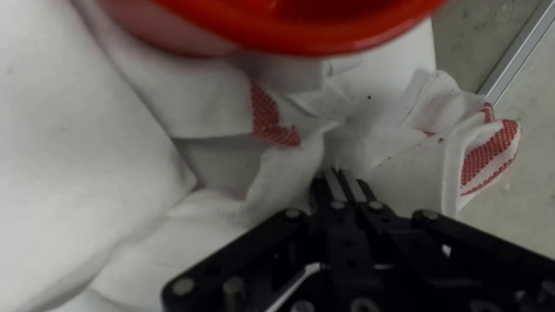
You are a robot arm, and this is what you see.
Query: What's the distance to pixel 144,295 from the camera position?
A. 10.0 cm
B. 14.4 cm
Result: B
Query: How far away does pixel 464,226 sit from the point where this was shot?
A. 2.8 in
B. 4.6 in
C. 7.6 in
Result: B
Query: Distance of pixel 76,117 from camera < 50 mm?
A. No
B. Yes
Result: A
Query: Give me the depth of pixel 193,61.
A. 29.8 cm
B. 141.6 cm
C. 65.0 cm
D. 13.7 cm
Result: D
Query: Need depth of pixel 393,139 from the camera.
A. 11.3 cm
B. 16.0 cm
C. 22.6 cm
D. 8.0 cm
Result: B
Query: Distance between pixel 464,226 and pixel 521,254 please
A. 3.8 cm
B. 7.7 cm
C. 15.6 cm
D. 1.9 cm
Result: D
